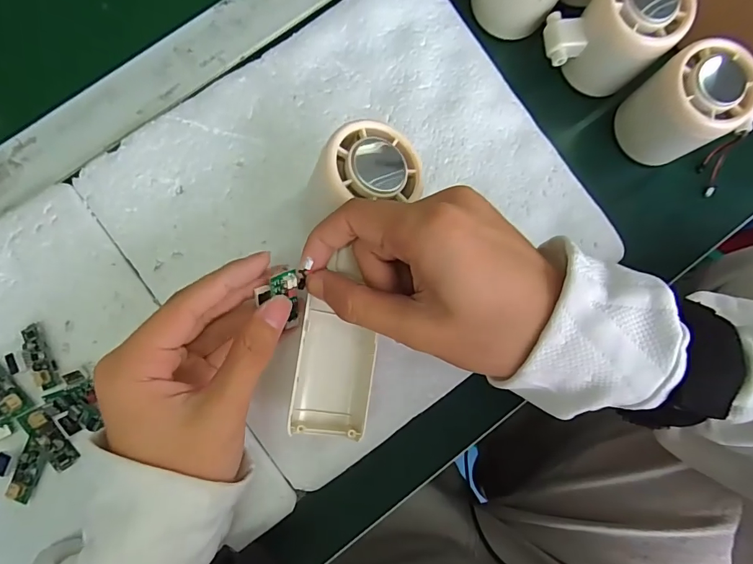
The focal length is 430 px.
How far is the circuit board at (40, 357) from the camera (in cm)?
25.3
